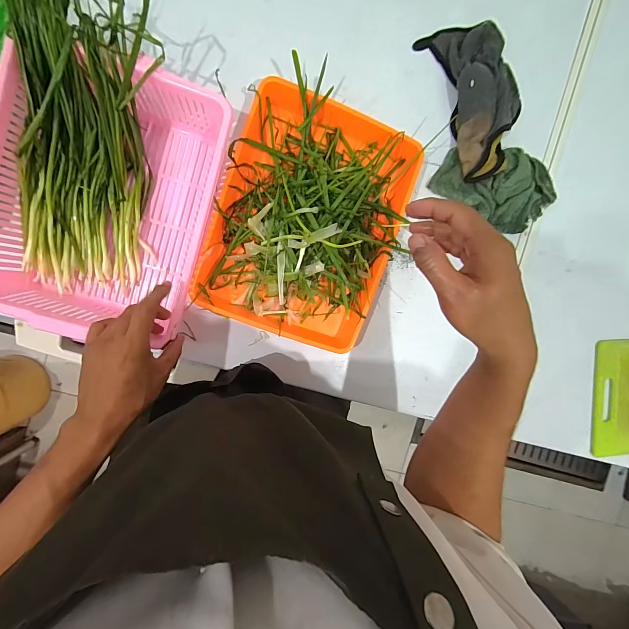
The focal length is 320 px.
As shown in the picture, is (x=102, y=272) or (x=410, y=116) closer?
(x=102, y=272)

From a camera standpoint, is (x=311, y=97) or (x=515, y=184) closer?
(x=311, y=97)

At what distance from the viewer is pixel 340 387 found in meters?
0.509

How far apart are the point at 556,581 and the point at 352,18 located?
102.38 inches

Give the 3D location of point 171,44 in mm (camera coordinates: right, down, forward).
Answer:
(-193, -365, 438)

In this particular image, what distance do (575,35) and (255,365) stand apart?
0.720 metres

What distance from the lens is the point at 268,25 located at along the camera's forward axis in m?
0.453

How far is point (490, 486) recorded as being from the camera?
1.042 ft

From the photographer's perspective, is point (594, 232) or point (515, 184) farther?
point (594, 232)

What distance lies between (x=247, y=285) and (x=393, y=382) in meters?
0.275

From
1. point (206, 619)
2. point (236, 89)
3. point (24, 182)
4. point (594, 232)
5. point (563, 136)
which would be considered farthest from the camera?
point (594, 232)

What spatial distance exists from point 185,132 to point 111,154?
10.3 centimetres

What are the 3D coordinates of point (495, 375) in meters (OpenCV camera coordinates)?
(0.155, 0.052, 0.279)

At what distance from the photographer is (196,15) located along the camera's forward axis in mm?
442

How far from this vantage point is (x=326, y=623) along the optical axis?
147 millimetres

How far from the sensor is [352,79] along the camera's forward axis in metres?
0.477

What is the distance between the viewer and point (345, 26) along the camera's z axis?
0.473 metres

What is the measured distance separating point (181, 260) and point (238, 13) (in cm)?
34.8

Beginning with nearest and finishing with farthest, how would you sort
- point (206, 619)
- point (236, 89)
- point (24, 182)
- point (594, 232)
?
point (206, 619)
point (24, 182)
point (236, 89)
point (594, 232)

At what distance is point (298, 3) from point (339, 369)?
53.1cm

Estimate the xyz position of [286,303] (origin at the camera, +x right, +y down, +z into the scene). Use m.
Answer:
(-0.040, -0.016, 0.470)

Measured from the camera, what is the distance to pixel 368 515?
0.196m

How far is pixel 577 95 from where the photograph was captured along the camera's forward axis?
52.4cm
